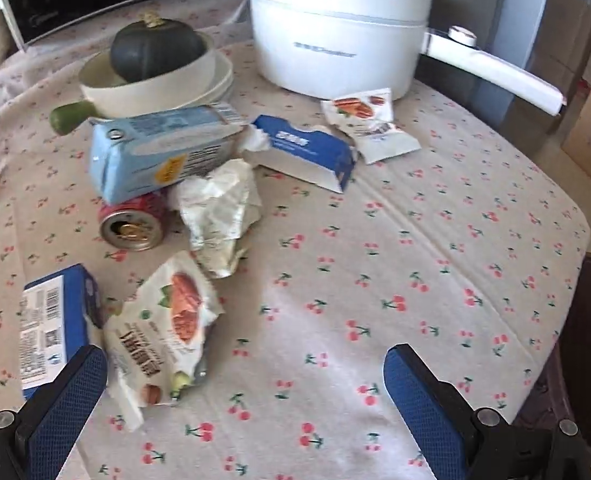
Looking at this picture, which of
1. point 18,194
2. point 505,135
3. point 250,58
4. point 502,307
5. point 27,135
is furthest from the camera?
point 505,135

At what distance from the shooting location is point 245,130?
10.15 inches

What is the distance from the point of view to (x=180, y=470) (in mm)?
154

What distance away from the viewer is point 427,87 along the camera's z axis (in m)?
0.439

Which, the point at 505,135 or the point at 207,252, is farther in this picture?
the point at 505,135

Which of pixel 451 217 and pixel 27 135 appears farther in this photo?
pixel 27 135

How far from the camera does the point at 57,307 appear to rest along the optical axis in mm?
175

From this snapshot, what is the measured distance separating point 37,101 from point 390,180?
18.39 inches

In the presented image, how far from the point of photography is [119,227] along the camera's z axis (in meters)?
0.220

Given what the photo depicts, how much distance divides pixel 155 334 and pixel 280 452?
0.109 m

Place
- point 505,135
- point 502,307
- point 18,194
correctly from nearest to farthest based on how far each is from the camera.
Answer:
point 502,307 → point 18,194 → point 505,135

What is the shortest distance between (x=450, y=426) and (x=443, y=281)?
0.186 m

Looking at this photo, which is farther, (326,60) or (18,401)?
(326,60)

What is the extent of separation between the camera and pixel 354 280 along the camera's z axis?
0.233 metres

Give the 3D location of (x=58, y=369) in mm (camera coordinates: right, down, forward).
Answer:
(-139, 78, 150)

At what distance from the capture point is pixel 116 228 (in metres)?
0.220

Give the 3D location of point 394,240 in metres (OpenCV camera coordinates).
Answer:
(0.080, 0.000, 0.257)

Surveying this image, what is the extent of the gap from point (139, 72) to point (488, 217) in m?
0.368

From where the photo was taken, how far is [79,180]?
281mm

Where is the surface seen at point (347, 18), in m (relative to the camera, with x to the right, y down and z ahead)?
(0.061, -0.221, 0.278)

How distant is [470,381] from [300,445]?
0.394 feet

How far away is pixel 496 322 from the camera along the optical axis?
8.48 inches

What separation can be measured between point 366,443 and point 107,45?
0.534 metres
